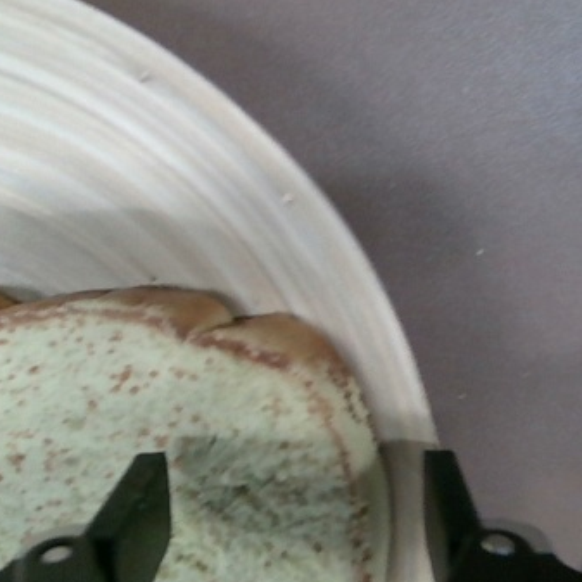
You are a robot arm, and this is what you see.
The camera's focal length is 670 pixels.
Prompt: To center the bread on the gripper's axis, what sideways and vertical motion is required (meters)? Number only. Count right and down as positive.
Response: -0.045, -0.009

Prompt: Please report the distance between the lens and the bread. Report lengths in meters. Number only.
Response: 0.163

